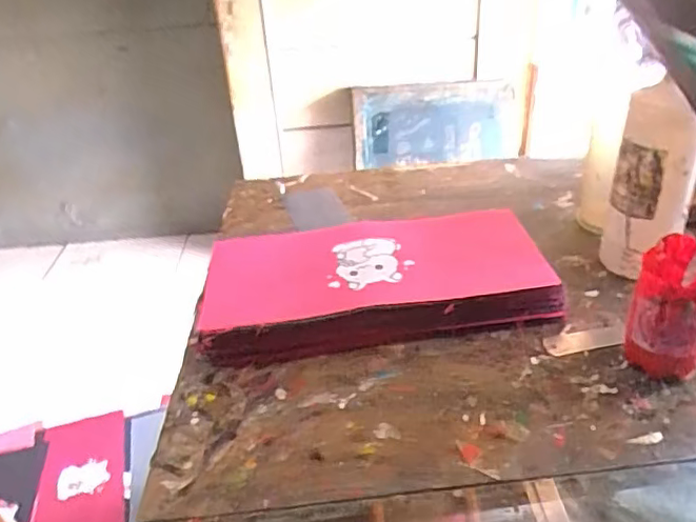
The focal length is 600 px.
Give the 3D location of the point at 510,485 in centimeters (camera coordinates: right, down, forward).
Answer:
(12.5, 17.3, 45.9)

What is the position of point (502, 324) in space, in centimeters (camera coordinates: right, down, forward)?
(15.5, 6.4, 59.5)

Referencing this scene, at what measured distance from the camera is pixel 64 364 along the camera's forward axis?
211.8cm

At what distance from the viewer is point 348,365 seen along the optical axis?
0.583 meters

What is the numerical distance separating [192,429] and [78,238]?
175.4 cm

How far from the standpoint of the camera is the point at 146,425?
139.2 cm

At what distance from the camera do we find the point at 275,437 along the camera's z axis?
51.9 cm

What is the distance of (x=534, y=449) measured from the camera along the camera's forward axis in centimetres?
48.3

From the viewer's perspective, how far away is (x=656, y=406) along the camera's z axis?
0.504 m

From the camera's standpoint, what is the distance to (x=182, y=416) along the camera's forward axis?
0.548 metres

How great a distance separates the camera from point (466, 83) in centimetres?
142.3

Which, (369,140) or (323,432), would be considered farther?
(369,140)

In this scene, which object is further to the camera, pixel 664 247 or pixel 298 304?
pixel 298 304

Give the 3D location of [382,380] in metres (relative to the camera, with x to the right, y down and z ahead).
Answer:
(0.033, 0.112, 0.564)

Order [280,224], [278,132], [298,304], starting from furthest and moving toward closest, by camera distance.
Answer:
[278,132]
[280,224]
[298,304]

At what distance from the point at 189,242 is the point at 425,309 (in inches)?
59.18

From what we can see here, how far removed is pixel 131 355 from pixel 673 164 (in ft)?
6.180

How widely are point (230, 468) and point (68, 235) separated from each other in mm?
1807

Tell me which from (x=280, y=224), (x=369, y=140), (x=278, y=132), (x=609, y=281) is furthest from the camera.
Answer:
(x=278, y=132)

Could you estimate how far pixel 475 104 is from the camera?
1.517 m

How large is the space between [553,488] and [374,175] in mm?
572

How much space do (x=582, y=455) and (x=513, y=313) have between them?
160mm

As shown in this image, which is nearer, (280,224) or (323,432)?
(323,432)
